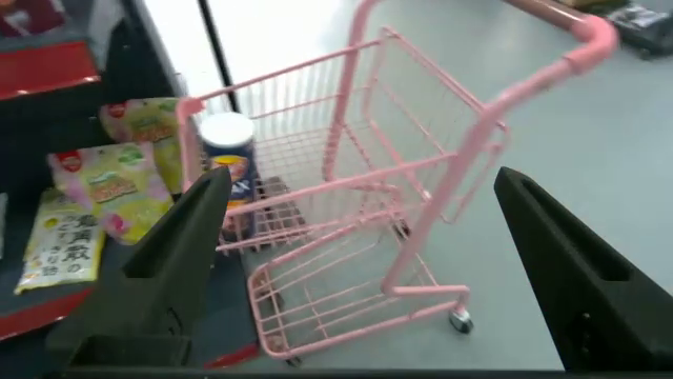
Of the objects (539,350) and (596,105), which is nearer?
(539,350)

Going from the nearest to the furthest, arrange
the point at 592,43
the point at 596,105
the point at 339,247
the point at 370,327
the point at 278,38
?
the point at 592,43 → the point at 370,327 → the point at 339,247 → the point at 596,105 → the point at 278,38

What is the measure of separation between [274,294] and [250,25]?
6.687ft

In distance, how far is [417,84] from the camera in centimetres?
208.0

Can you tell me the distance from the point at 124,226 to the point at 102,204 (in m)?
0.056

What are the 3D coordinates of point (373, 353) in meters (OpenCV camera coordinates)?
(0.126, 0.505, 1.066)

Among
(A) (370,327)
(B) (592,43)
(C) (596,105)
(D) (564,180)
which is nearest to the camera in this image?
(B) (592,43)

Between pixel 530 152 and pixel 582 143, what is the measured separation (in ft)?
0.910

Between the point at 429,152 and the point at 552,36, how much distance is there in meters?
1.607

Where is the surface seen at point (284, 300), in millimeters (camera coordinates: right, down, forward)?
(-159, 362, 1130)

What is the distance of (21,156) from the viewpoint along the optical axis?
2.330 feet

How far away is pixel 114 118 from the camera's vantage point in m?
0.683

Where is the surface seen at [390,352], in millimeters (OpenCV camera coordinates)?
(178, 503, 1069)

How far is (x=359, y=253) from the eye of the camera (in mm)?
1233

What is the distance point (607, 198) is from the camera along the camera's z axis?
1476mm

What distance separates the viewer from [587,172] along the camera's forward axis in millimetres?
1572

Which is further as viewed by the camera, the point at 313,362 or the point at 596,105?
the point at 596,105

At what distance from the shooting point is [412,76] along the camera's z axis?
6.989 feet

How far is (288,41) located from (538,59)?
65.08 inches

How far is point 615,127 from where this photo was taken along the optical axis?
175.3 centimetres

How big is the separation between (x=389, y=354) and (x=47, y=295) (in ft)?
2.873

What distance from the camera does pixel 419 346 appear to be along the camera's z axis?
1.078m
